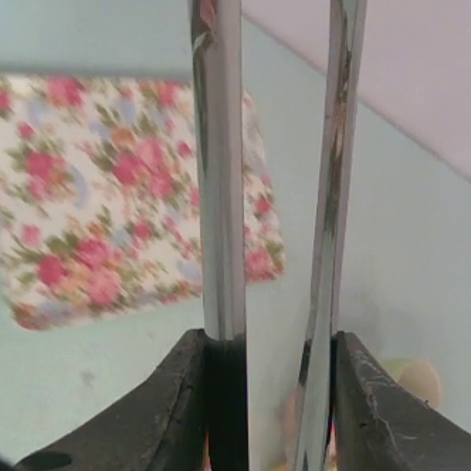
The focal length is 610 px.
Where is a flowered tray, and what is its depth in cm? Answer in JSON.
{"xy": [84, 141], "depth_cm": 55.2}
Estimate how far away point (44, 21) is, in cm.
54.5
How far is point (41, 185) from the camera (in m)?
0.524
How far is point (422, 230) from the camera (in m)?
0.865
